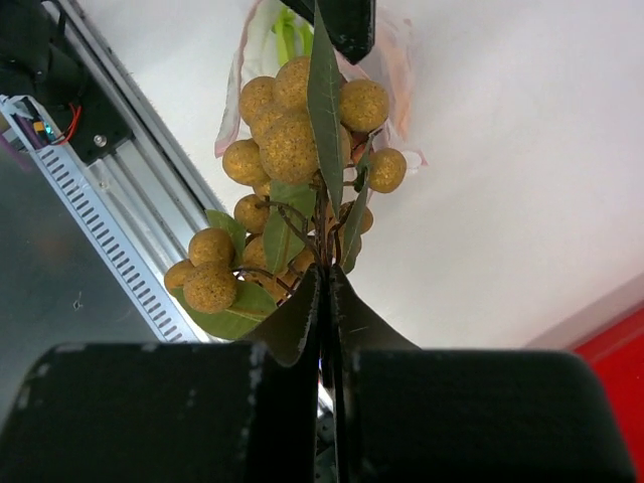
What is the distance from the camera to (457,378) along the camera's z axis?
33 mm

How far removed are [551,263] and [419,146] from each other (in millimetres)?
217

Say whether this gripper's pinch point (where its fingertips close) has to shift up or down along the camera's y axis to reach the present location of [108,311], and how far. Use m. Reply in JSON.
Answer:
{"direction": "down", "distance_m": 0.067}

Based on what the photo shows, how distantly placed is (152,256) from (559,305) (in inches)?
19.84

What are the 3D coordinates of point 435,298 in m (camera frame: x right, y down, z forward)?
(0.132, 0.066, 0.478)

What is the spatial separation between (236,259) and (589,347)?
1.471 ft

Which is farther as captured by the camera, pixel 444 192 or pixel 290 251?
pixel 444 192

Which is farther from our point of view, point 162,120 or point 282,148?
point 162,120

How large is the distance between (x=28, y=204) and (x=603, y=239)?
71.9 cm

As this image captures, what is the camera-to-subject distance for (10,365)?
480mm

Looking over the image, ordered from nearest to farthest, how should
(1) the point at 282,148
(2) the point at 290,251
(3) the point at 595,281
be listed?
(1) the point at 282,148 < (2) the point at 290,251 < (3) the point at 595,281

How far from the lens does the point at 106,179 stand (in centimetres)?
49.0

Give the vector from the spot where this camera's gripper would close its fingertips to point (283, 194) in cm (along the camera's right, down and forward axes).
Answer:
(-1.6, -3.6, 0.8)

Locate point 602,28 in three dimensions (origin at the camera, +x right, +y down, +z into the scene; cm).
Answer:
(34.9, -27.3, 49.3)

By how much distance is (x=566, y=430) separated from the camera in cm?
3.0

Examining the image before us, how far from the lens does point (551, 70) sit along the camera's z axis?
491mm

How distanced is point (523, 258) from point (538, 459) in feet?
1.651

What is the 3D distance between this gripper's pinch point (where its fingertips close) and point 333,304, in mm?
33

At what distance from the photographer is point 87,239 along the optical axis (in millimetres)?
488

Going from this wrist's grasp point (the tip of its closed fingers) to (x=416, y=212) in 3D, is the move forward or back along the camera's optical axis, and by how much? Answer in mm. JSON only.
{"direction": "forward", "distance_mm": 334}

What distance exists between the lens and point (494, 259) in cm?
47.9

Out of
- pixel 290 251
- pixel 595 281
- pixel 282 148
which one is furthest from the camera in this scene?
pixel 595 281

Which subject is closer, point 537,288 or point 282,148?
point 282,148

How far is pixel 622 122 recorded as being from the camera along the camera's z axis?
0.486 meters

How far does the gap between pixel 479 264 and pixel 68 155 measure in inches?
20.86

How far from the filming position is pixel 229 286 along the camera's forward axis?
172mm

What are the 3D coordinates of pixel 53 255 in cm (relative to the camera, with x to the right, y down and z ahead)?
(-34.2, 1.4, 48.8)
